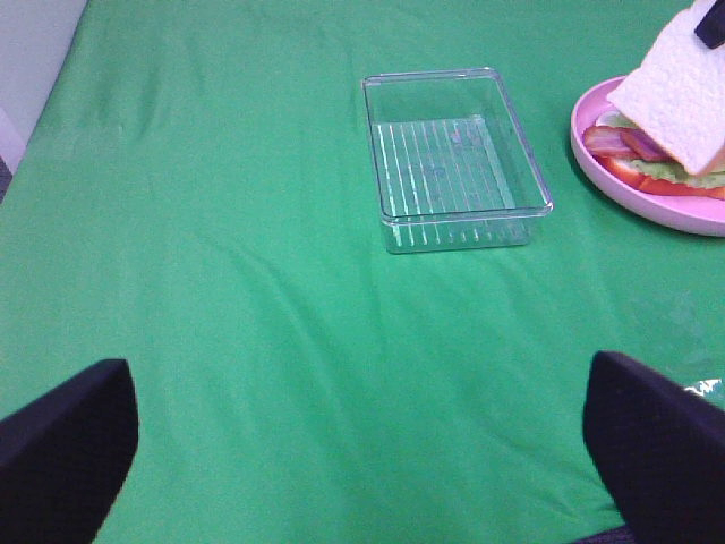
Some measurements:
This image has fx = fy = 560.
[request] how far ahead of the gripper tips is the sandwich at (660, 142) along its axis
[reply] 366mm.
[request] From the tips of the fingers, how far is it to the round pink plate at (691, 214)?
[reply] 423mm.
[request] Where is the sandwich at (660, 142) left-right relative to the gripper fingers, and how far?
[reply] 256mm right.
